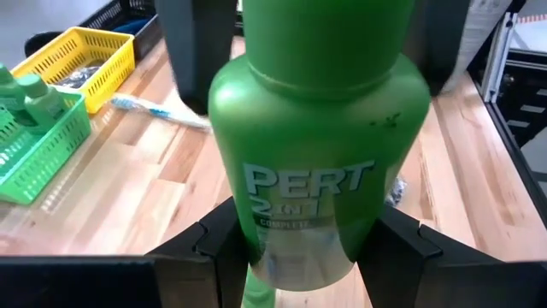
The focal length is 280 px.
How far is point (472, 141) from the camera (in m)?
0.424
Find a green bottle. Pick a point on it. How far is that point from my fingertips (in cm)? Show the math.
Where the fingertips would meet: at (300, 204), depth ≈ 11.0 cm
Green bottle: at (320, 129), depth ≈ 4.7 cm
Ahead = object depth - fingertip depth = 4.7 - 11.0 = -6.3 cm
Right of the fingertips ≈ -0.2 cm
Down from the fingertips ≈ -2.4 cm
Distance = sqrt(ahead^2 + right^2 + down^2) = sqrt((-6.3)^2 + (-0.2)^2 + (-2.4)^2) = 6.7 cm
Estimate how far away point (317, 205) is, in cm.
6.1
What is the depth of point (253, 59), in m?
0.046
